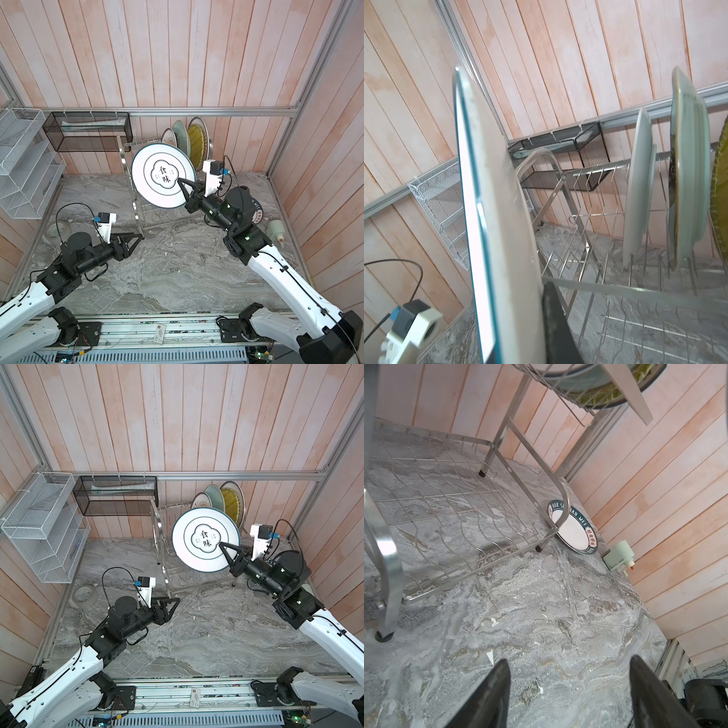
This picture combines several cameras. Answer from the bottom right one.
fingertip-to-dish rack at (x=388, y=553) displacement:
Left 14.0 cm, up 1.5 cm, forward 8.3 cm.
